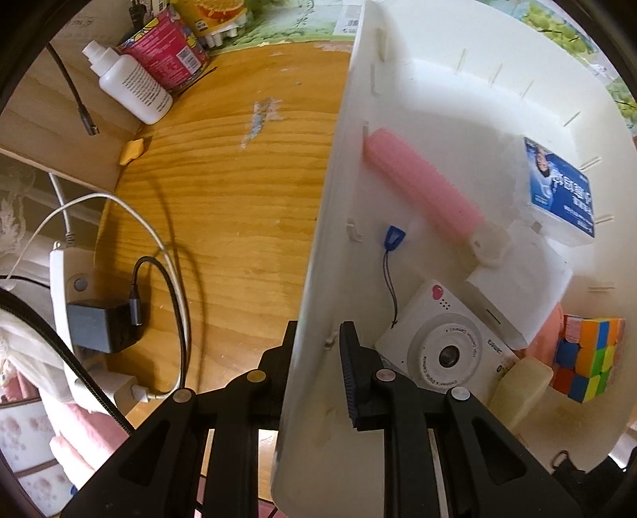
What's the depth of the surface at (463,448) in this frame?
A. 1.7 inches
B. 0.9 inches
A
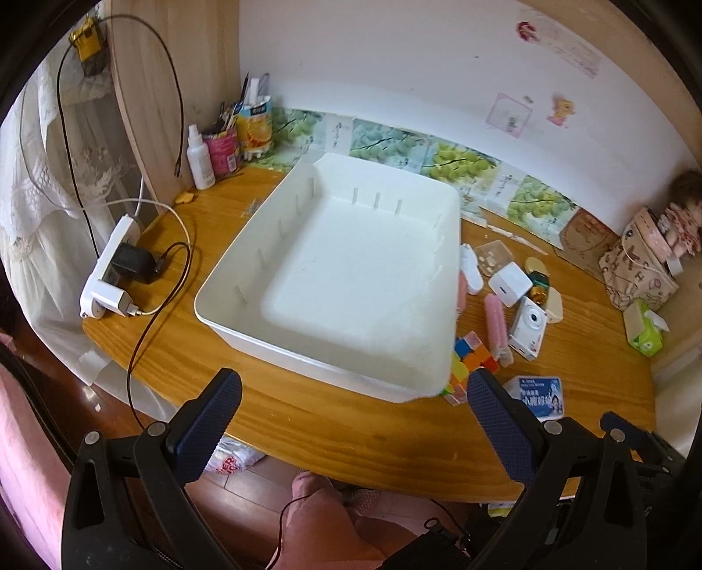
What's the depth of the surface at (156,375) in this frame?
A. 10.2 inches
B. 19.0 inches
A
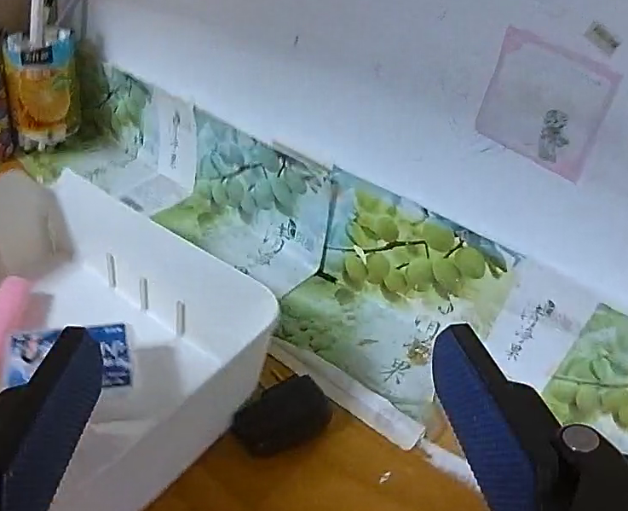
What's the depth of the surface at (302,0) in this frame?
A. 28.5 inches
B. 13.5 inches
B
